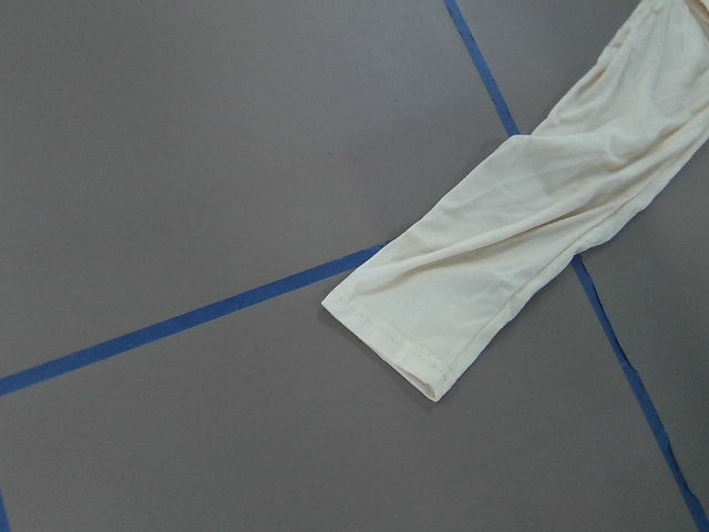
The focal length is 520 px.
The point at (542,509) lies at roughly 33 centimeters from the camera.
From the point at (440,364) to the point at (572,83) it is 26 centimeters.
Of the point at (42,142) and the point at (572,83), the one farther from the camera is the point at (572,83).
